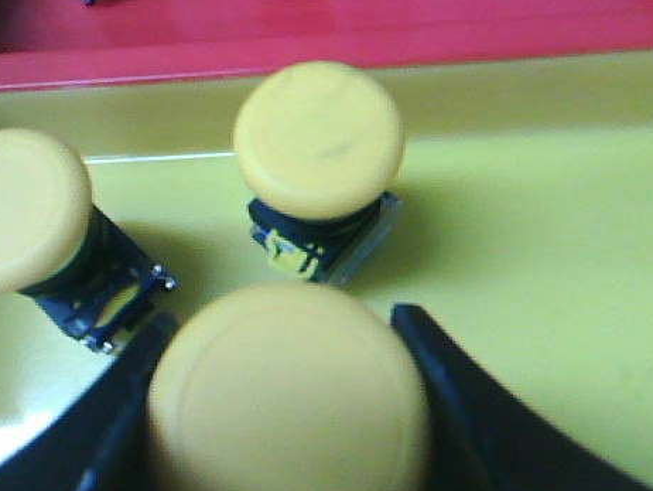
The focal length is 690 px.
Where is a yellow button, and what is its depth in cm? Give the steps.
Position in the image: (317, 132)
Edges: (242, 169), (397, 111)
Size in the image = sqrt((397 - 242)^2 + (169 - 111)^2) = 165 px
Actual size ≈ 3.7 cm
Distance = focal length * actual size / size in the image = 690 * 3.7 / 165 = 15.5 cm
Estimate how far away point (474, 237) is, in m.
0.218
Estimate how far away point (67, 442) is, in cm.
7.7
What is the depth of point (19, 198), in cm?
15.0
